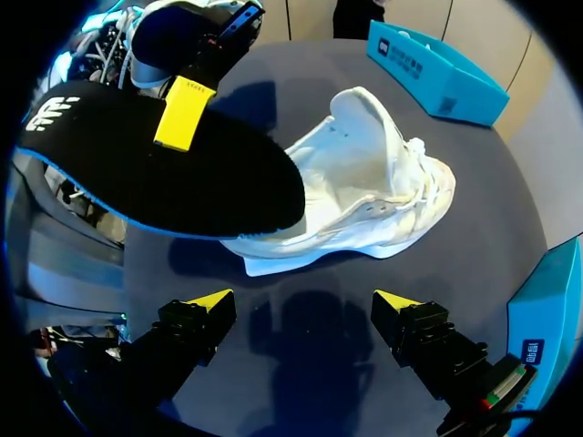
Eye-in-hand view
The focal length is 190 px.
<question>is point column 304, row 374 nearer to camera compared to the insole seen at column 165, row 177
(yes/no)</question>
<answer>no</answer>
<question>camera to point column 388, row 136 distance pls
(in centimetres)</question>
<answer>7.7 cm</answer>
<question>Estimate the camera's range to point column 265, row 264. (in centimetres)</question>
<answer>19.9 cm</answer>
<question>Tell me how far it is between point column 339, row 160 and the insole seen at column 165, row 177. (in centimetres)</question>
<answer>13.8 cm</answer>
